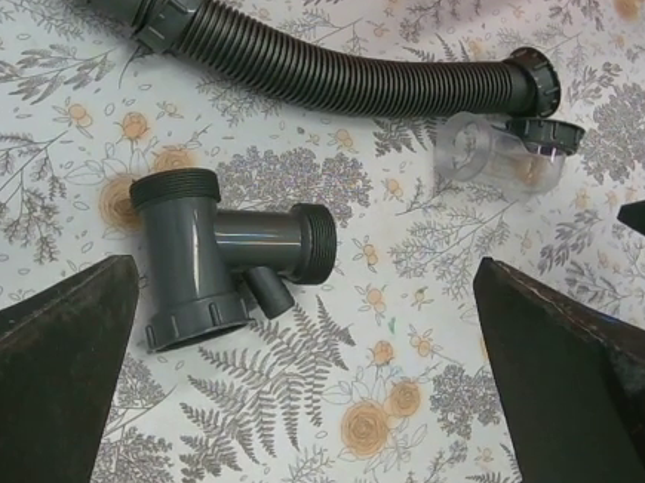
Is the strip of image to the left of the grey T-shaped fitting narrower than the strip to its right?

yes

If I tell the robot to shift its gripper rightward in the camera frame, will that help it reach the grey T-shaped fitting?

no

